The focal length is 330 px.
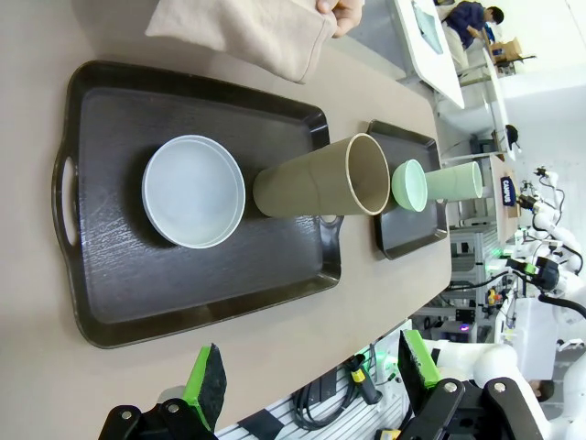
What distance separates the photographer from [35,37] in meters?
0.228

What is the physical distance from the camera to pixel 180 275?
14.72 inches

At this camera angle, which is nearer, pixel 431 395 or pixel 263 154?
pixel 431 395

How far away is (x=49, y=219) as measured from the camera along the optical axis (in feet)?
0.846

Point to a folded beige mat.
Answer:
(243, 32)

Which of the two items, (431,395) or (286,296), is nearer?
(431,395)

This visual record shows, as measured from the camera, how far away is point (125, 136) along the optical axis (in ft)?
1.059

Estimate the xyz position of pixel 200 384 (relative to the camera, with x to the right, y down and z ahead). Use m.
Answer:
(-0.029, 0.053, 0.100)

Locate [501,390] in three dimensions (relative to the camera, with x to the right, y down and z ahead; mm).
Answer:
(70, 53, 83)

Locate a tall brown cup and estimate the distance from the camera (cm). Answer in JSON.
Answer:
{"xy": [320, 179], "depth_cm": 36.1}

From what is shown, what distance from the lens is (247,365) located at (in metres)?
0.435

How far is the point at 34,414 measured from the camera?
22.3cm

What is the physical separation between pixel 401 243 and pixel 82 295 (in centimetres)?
67.9

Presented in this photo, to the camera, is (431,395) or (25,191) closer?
(431,395)

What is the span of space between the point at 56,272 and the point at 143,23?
0.310 m

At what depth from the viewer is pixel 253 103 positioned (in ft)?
1.518

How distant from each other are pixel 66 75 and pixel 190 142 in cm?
16.3

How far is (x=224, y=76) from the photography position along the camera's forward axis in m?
0.437

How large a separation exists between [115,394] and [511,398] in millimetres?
370

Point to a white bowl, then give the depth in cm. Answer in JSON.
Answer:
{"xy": [193, 190], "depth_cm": 36.5}
